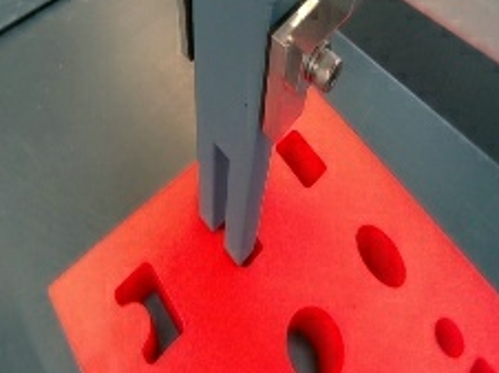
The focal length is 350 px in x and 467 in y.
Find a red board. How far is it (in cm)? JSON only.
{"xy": [400, 327], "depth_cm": 21.6}
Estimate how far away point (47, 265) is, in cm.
26.5
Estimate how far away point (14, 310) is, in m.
0.250
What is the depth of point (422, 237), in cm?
24.4
